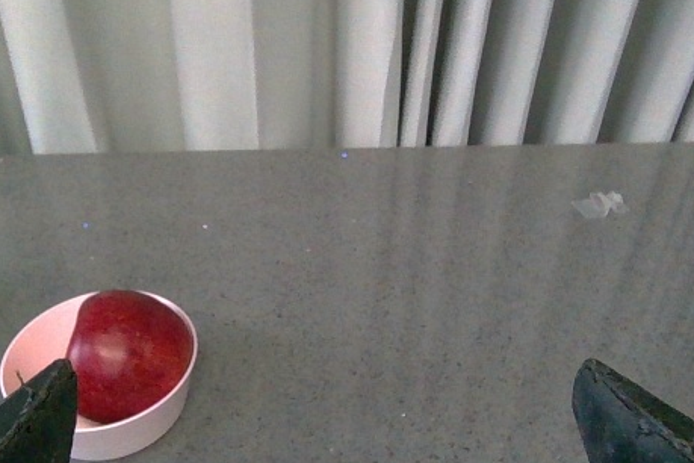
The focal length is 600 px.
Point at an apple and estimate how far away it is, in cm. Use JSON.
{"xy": [132, 347], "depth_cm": 34.5}
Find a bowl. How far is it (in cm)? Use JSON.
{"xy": [41, 341], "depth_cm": 41.3}
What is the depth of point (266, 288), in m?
0.506
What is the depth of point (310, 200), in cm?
63.5
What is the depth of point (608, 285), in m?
0.504
